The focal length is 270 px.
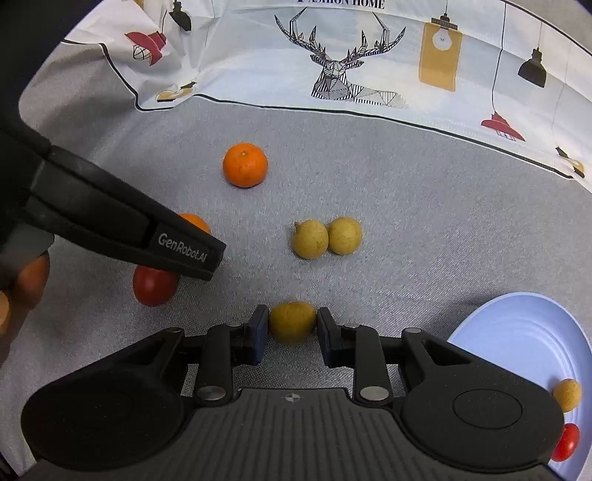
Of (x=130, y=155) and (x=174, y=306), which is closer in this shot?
(x=174, y=306)

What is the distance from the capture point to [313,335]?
0.166m

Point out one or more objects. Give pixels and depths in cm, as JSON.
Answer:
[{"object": "longan", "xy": [292, 322], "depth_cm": 13.6}]

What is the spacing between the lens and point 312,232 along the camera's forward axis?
18.5cm

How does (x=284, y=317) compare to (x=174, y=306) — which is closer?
(x=284, y=317)

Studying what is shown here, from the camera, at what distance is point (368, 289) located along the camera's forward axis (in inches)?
7.30

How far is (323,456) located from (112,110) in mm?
396

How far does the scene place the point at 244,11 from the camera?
30.3 centimetres

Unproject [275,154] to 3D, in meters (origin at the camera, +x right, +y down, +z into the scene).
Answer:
(-0.016, -0.088, 0.254)

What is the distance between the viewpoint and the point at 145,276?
0.530 feet

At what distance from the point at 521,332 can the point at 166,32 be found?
53.9cm

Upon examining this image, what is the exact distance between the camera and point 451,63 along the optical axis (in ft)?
0.971

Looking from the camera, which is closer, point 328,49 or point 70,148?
point 70,148

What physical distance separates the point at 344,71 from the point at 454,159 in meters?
0.206

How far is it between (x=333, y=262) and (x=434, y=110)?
10.40 inches

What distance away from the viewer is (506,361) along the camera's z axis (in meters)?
0.141

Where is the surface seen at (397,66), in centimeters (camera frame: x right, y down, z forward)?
(15.6, -26.8, 32.7)

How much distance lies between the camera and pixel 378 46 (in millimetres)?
318
